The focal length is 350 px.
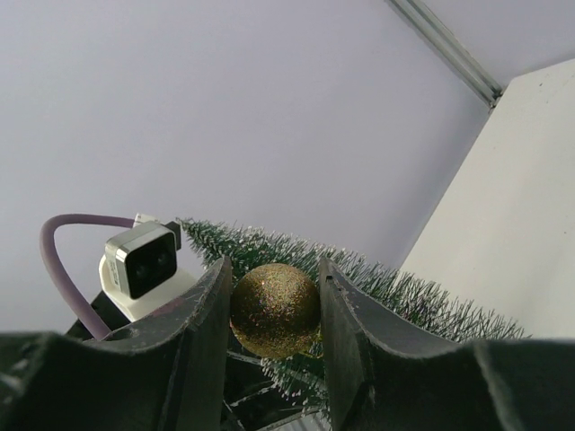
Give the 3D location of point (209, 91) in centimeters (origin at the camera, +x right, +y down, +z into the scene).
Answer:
(-13.3, -21.8, 60.2)

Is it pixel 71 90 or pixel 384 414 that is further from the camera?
pixel 71 90

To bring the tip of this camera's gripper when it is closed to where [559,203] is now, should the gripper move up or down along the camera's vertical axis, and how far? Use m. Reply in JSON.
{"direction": "up", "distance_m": 0.040}

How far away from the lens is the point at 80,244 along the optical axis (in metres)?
0.56

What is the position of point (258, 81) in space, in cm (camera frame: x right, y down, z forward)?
(-5.2, -24.4, 62.5)

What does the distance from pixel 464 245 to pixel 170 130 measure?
514 millimetres

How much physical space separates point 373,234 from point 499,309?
11.65 inches

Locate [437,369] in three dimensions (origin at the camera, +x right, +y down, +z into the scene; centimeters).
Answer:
(1.8, 1.8, 4.2)

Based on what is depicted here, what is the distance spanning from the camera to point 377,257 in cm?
71.7

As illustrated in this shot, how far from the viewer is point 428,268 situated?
1.947 feet

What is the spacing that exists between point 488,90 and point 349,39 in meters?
0.33

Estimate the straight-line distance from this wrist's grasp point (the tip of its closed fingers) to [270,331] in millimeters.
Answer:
32

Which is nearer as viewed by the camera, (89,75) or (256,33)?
(89,75)

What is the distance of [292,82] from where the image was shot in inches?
25.33

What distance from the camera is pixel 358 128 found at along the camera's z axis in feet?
2.25

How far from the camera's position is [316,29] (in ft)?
2.13

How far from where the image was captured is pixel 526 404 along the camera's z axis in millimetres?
31

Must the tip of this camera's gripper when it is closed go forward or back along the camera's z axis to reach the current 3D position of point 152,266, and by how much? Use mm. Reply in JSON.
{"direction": "forward", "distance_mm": 97}

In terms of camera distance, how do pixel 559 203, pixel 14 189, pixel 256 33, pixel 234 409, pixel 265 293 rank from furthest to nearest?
pixel 256 33
pixel 14 189
pixel 559 203
pixel 234 409
pixel 265 293

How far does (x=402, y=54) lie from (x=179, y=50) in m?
0.43

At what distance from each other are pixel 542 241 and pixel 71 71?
2.348 feet

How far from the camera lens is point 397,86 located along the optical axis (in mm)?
706

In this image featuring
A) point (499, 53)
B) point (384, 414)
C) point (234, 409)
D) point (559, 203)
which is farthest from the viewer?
point (499, 53)

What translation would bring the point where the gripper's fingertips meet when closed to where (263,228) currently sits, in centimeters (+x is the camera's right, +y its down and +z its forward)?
(-4.0, -0.2, 49.6)

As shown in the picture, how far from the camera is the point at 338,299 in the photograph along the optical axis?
0.10 meters

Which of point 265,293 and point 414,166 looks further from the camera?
point 414,166

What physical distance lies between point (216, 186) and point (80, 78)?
26.7cm
